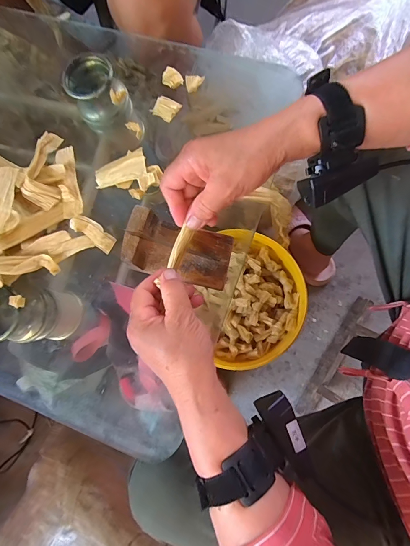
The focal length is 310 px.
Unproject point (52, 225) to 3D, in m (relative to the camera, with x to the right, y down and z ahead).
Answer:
(-0.188, -0.059, 0.384)

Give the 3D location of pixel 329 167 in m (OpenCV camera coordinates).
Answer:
(0.115, -0.097, 0.287)

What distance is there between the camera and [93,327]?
1.885ft

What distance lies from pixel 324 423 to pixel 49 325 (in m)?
0.396

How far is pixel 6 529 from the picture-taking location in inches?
26.25

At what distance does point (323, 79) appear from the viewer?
0.257 meters

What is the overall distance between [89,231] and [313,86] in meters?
0.277

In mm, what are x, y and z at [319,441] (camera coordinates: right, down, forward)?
(134, 197, 364)

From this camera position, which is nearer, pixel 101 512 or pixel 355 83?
pixel 355 83

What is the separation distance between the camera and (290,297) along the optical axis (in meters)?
0.596

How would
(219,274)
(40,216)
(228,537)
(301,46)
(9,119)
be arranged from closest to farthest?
(228,537) → (219,274) → (40,216) → (301,46) → (9,119)

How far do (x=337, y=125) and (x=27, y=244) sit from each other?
0.357 meters

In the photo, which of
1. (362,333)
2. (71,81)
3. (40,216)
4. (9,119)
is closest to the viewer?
(40,216)

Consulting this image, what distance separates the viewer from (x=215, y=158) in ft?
0.856

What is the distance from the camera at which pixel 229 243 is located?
345 mm

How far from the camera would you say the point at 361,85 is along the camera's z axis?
0.249m

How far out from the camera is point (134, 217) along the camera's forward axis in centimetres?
32.2

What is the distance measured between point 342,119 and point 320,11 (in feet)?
2.050

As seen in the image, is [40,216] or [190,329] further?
[40,216]

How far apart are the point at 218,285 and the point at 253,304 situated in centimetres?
26.1

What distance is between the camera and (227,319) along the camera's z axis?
0.586 m

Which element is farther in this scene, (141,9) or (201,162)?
(141,9)

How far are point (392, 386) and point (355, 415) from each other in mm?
102
